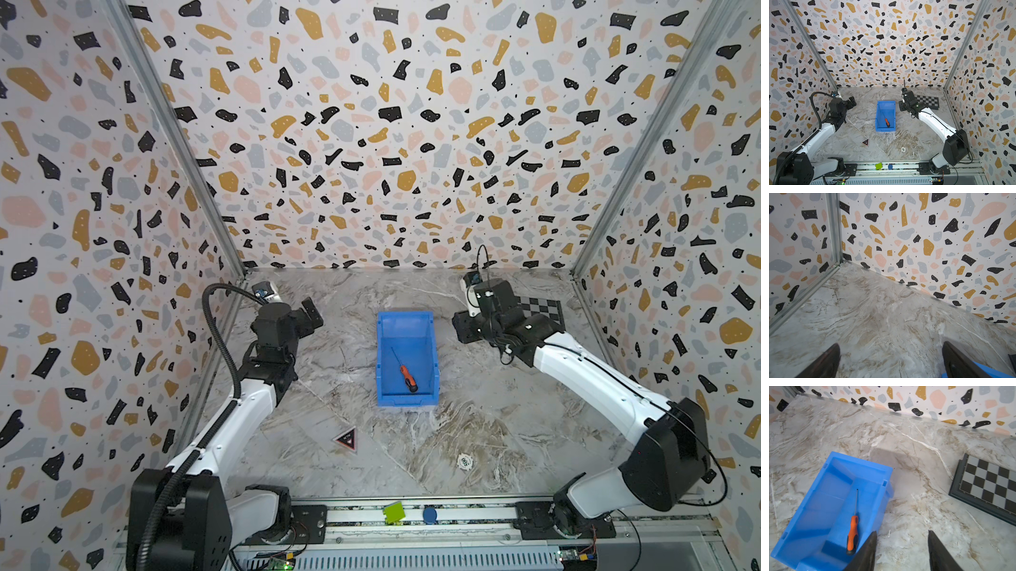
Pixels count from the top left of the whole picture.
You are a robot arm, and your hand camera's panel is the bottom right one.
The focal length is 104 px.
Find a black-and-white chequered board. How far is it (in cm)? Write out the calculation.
Position in the image: (1007, 488)
Opposite edges: (999, 518), (1015, 472)
Size in pixels = sqrt((1015 - 999)^2 + (518 - 472)^2) = 49 px
Real size: about 12.6 cm
Distance = focal length * real size / size in pixels = 104 * 12.6 / 49 = 26.7 cm
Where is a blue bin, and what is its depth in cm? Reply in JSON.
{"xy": [821, 506], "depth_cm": 23.8}
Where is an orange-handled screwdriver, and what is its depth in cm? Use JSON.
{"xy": [853, 533], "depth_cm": 26.0}
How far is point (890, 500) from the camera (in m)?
0.309
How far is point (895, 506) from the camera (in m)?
0.303
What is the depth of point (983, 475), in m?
0.286
